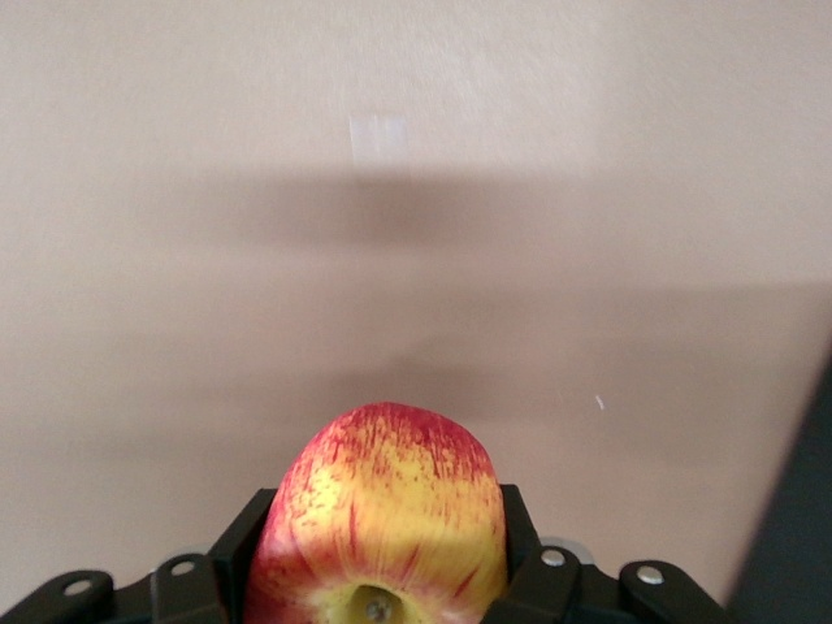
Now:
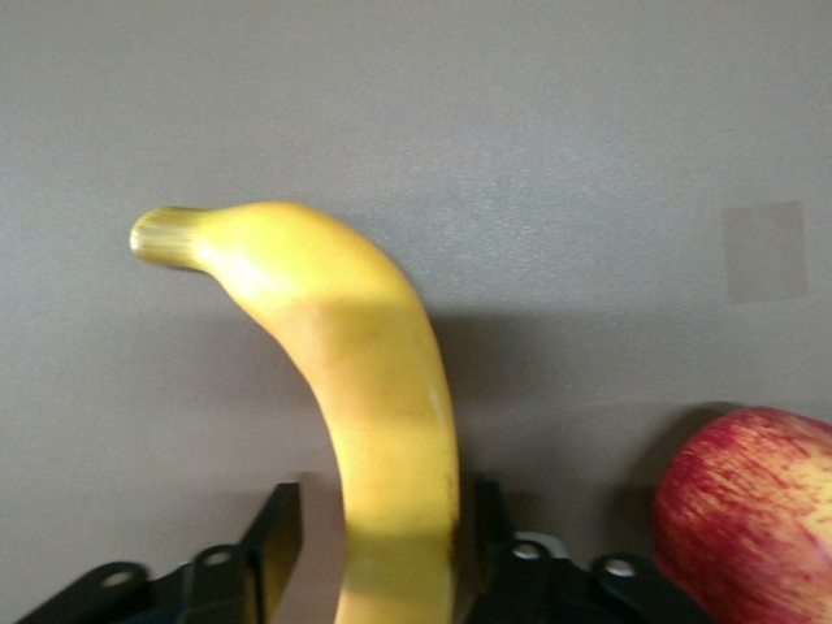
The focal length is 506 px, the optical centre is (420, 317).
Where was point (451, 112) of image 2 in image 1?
[129, 34]
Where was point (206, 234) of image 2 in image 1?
out of view
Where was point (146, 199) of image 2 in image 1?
out of view
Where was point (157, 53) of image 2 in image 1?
out of view
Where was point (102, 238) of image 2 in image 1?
out of view
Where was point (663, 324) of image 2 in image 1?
[303, 204]
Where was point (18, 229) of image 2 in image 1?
out of view
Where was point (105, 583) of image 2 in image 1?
on the gripper
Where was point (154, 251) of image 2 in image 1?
out of view
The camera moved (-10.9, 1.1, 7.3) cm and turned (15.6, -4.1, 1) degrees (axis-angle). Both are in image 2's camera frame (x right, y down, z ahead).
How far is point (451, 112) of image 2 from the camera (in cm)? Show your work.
Match in image 1: (129, 34)
Lens distortion: small
With the camera's turn undone = (129, 34) rotated by (-15.6, 4.1, -1) degrees = (198, 205)
Shift in x = 198 - 451 = -253 px
Pixels from centre = 198 - 420 = -222 px
Depth = (focal length × move right - pixels from centre × move ahead) / shift = (506 × (-10.9) - (-222) × 7.3) / (-253) = (-5515.4 - (-1620.6)) / (-253) = -3894.8 / (-253) = 15.4 cm
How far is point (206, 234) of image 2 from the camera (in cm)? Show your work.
Match in image 1: out of view, so can't triangulate
Estimated depth ≈ 14.1 cm
